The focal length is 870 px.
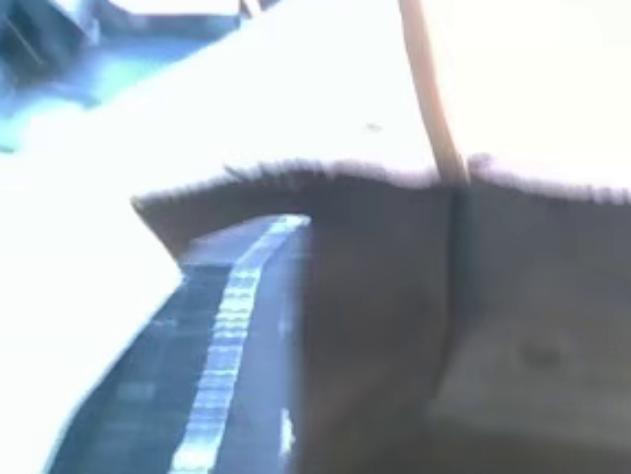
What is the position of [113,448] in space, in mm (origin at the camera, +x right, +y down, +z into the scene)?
(-14, 15, 64)

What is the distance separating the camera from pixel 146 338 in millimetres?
73

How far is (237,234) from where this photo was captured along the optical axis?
0.287ft

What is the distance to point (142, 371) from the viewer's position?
0.229 ft

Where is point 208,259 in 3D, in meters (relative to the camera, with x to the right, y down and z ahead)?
(-0.010, 0.002, 0.083)

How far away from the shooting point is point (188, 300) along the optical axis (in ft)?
0.25

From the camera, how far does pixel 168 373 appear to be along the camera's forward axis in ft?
0.23

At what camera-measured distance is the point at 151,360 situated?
0.07 meters

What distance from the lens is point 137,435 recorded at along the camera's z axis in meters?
0.07

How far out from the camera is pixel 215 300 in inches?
3.03

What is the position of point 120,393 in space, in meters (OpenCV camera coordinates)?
(-0.014, 0.012, 0.068)

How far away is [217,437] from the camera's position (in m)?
0.06
